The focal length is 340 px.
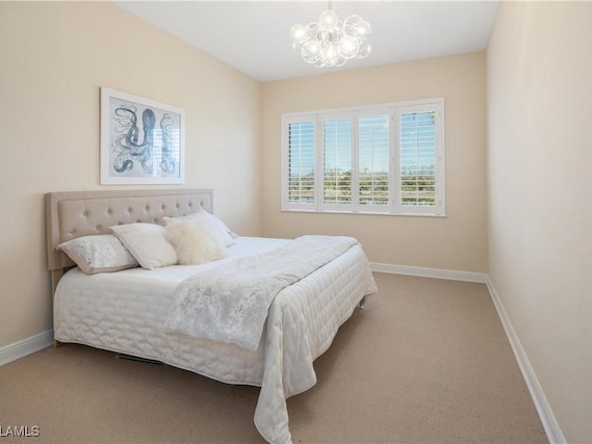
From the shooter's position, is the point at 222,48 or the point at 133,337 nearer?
the point at 133,337

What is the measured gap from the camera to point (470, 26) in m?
3.38

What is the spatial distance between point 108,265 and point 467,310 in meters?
3.02

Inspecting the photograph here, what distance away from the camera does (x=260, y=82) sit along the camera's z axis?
5.15 meters

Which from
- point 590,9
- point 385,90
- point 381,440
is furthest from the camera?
point 385,90

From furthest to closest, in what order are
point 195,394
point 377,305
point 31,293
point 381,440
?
point 377,305 > point 31,293 > point 195,394 > point 381,440

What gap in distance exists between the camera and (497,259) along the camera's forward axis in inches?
126

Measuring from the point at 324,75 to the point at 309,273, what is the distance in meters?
3.53

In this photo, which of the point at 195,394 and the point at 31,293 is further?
the point at 31,293

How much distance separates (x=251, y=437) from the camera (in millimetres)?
1578

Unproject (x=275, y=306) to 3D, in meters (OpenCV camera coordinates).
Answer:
(-0.10, 0.42, 1.70)

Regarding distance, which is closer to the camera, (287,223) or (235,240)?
(235,240)

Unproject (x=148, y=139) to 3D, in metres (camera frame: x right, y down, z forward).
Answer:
(-1.41, -0.79, 3.30)

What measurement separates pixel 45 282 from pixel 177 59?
2.48 m

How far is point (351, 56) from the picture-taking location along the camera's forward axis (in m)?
2.60

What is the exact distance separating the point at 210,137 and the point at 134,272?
2.29m

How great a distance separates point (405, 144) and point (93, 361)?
3935 millimetres

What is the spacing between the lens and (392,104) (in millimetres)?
4377

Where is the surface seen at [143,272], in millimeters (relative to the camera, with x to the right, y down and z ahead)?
(-1024, 341, 2318)

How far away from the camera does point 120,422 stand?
1.69 metres

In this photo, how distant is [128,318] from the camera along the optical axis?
6.94 ft

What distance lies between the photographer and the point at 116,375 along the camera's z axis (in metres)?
2.11

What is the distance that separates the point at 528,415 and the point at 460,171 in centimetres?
302
